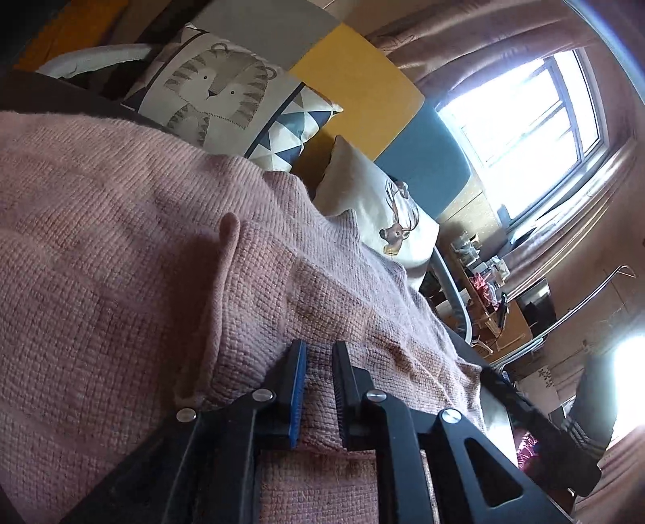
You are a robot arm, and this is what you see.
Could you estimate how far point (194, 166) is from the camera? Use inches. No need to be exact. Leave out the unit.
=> 6
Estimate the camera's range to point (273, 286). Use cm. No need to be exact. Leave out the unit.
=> 13
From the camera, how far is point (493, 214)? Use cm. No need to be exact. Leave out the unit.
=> 116
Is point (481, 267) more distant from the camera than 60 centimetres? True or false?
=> True
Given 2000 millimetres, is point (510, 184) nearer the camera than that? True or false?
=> True
